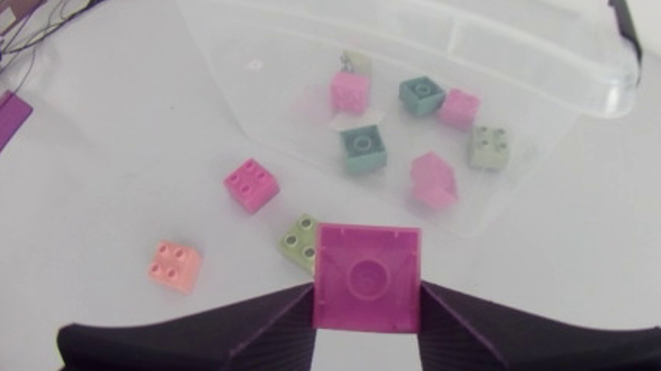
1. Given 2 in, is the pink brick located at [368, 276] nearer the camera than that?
No
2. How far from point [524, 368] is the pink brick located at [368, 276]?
Approx. 2.5 in
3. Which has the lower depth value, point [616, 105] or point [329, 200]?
Point [616, 105]
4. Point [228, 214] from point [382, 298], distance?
Approx. 8.1 in
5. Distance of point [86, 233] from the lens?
Approx. 11.1 in
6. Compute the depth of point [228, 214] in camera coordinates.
Approx. 11.0 in
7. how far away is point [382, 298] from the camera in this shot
Approx. 3.8 in
